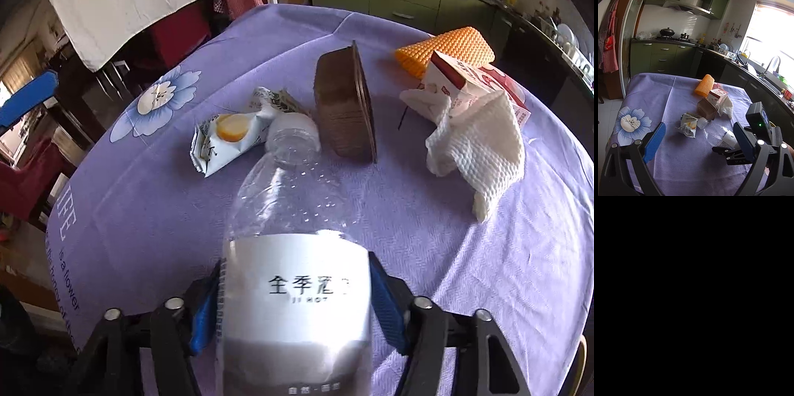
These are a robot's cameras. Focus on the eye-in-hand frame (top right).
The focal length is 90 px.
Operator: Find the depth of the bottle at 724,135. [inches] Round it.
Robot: Its depth is about 8 in.
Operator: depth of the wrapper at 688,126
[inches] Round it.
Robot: Estimated at 9 in.
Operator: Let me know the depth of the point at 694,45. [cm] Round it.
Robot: I'd estimate 165 cm.
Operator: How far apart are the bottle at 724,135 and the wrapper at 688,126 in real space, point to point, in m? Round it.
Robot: Around 0.09 m, point to point.
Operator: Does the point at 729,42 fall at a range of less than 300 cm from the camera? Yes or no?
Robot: yes
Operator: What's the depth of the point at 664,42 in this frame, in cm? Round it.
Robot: Looks like 136 cm.
